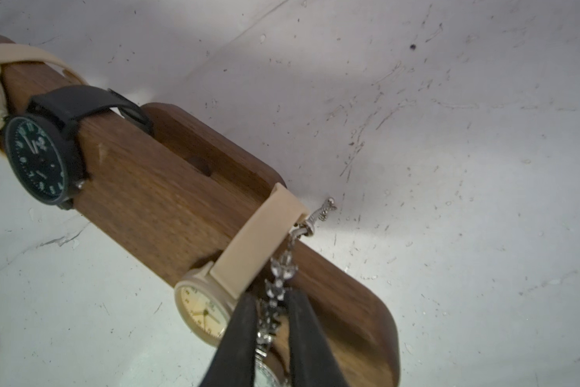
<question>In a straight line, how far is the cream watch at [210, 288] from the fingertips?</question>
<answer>about 2.3 centimeters</answer>
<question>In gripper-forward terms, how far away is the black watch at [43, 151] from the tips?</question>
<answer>about 3.8 centimeters</answer>
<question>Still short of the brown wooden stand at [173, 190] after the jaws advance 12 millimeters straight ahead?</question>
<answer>yes</answer>
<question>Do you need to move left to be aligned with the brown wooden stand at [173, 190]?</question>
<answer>yes</answer>
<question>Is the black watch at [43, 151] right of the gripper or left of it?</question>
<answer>left</answer>
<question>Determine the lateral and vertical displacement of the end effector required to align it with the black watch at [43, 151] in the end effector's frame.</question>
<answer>left 9.8 centimeters and up 3.9 centimeters</answer>
